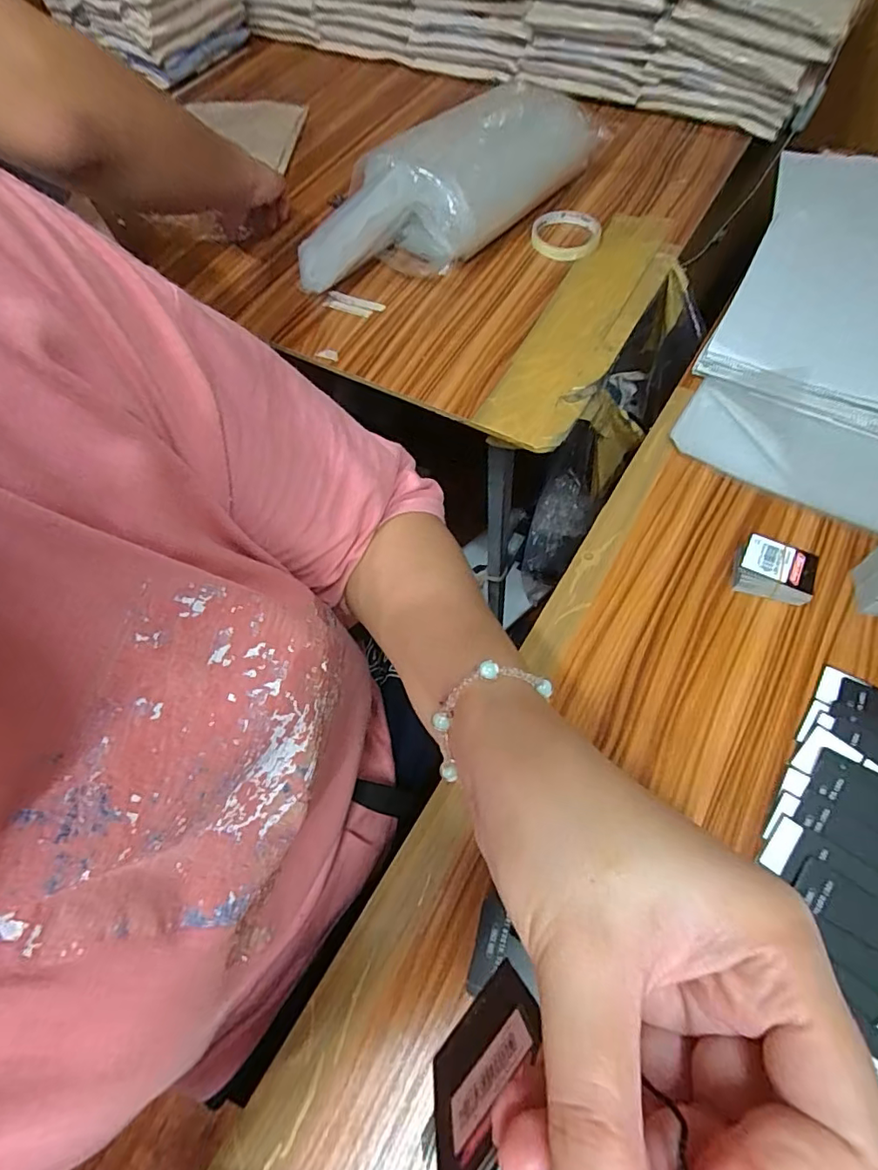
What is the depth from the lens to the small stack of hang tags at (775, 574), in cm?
40.8
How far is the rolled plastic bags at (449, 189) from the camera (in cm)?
62.0
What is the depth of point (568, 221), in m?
0.626
